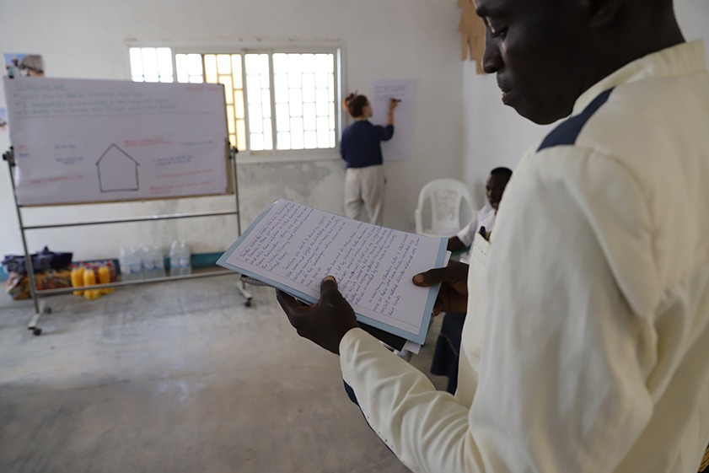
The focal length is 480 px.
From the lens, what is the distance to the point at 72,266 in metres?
3.92

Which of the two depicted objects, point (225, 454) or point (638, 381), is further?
point (225, 454)

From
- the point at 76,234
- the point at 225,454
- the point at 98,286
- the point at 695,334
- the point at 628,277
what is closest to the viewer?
the point at 628,277

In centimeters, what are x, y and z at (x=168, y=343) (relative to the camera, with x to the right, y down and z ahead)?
(-115, 66, 295)

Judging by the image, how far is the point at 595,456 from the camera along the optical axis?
37 cm

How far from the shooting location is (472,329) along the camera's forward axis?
60 centimetres

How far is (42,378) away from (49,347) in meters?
0.43

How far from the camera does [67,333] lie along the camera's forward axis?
3.12 metres

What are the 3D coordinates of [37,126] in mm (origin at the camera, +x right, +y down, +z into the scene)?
(-1956, -682, 2945)

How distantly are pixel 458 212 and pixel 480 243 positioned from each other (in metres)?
3.68

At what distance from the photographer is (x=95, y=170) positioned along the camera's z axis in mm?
3117

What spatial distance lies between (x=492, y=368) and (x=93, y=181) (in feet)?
10.9

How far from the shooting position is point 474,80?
4289 mm

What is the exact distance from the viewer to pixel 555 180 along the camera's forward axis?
0.35m

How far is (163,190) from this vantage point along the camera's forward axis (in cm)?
327

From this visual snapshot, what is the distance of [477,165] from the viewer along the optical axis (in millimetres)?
4379

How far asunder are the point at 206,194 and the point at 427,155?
2.22m

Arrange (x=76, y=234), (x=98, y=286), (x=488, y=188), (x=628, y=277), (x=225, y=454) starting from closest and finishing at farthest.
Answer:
1. (x=628, y=277)
2. (x=225, y=454)
3. (x=488, y=188)
4. (x=98, y=286)
5. (x=76, y=234)

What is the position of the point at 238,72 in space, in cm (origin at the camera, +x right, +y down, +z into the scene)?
(-103, -145, 422)

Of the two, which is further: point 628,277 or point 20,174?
point 20,174

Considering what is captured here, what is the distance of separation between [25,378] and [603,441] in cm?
300

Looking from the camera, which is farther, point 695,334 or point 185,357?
point 185,357

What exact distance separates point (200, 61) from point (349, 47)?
1297 millimetres
